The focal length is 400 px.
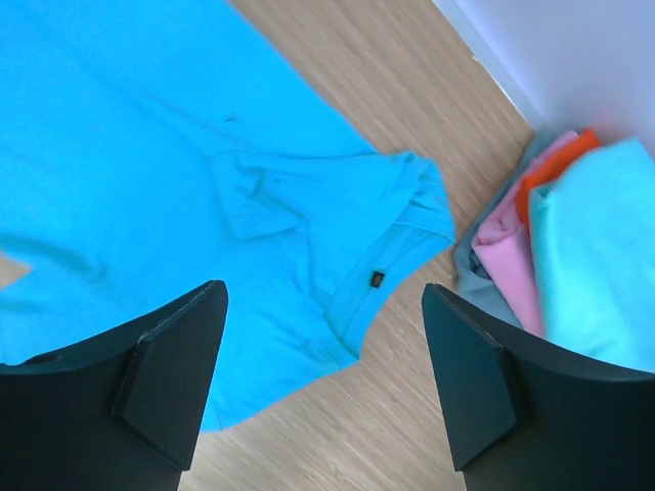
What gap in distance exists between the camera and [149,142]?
1.160ft

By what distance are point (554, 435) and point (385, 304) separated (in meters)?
0.355

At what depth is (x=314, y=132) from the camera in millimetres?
398

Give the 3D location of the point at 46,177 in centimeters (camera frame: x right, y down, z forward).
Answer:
(-23.4, -5.6, 32.9)

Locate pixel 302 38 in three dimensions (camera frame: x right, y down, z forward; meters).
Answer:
(-0.027, -0.207, 0.399)

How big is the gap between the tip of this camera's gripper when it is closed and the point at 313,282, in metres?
0.246

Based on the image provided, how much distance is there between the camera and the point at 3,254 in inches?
12.57

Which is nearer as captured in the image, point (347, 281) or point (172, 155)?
point (172, 155)

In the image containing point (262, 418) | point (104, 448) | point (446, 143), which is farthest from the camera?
point (446, 143)

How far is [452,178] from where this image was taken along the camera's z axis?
44.6cm

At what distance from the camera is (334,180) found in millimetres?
400

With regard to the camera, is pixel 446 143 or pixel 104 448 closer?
pixel 104 448

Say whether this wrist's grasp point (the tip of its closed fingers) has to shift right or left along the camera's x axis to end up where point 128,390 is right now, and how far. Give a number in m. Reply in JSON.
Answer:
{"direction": "left", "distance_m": 0.038}

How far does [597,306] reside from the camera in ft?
1.155

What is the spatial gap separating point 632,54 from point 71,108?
519mm

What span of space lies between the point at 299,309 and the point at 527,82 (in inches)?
15.40

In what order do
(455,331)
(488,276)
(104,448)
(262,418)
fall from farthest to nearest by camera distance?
(488,276)
(262,418)
(455,331)
(104,448)

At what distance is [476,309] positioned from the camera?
0.382ft

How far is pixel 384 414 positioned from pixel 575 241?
248 mm

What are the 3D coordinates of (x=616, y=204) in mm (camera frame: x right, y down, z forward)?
(274, -39, 378)

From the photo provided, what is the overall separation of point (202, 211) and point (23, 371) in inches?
12.44

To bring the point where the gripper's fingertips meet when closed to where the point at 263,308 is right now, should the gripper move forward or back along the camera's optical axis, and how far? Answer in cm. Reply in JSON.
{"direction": "forward", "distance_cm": 22.9}

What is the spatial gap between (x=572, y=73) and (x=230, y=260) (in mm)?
421

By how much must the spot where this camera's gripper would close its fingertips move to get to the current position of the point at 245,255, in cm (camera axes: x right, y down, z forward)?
(-7.6, -0.8, 22.6)

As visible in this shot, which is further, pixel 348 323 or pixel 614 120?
pixel 614 120

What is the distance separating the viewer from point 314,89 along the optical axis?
40.1 cm

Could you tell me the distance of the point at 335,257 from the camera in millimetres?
400
